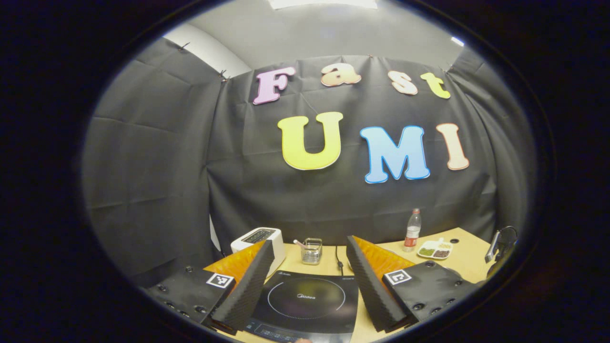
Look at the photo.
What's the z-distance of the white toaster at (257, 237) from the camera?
Roughly 52.8 cm.

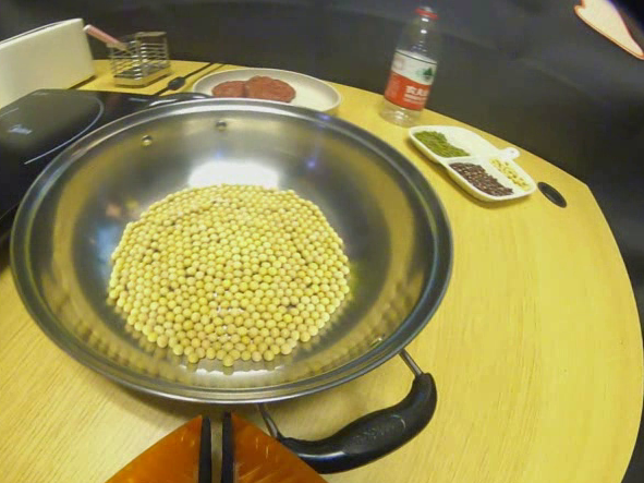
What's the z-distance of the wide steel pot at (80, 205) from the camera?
Roughly 19.6 cm.

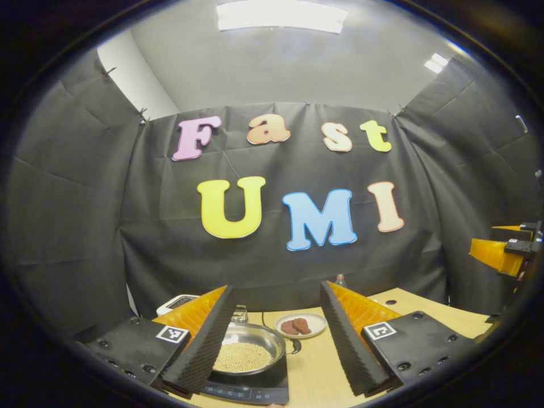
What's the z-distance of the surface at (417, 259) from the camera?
Roughly 72.3 cm.

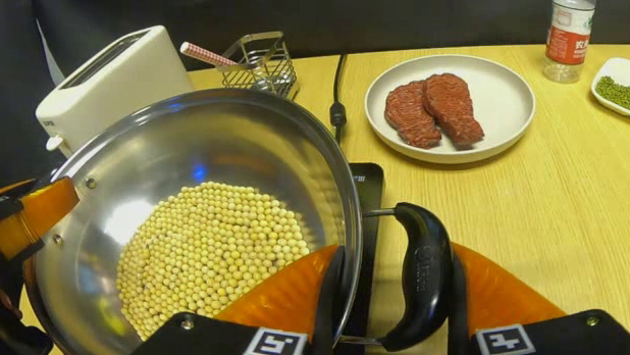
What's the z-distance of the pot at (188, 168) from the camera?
Roughly 28.3 cm.

